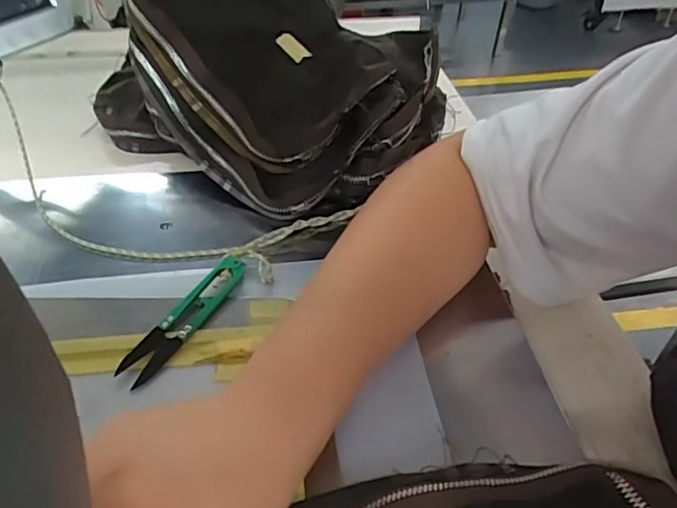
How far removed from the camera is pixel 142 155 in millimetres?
509

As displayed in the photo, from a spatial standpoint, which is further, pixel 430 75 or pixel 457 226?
pixel 430 75

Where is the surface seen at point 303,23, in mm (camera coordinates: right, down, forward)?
(-31, -201, 491)

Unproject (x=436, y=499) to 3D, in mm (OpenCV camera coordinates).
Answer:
(43, 108, 252)

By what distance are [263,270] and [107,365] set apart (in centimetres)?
11.3

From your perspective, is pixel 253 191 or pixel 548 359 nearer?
pixel 548 359

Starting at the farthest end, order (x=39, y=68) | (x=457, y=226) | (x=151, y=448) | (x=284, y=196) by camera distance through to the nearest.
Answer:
(x=39, y=68), (x=284, y=196), (x=457, y=226), (x=151, y=448)

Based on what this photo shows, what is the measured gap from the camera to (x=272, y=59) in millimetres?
485

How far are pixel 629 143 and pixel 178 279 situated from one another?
0.893ft

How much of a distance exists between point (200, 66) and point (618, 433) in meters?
0.393

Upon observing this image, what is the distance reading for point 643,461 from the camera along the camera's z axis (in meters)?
0.305

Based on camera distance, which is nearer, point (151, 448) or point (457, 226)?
point (151, 448)

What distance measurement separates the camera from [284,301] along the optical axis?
36.1 centimetres

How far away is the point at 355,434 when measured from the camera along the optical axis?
29.4cm

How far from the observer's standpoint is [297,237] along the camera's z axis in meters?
0.418

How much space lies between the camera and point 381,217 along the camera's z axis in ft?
1.142

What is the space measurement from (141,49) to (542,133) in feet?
1.066

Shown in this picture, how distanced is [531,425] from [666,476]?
0.117m

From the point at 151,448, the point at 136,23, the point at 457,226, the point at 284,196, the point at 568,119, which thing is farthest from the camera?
the point at 136,23

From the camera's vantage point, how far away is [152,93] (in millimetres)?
454

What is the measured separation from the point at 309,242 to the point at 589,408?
0.213 meters

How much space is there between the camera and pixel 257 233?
0.434m

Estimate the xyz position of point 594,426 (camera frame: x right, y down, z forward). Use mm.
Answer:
(142, 96, 324)
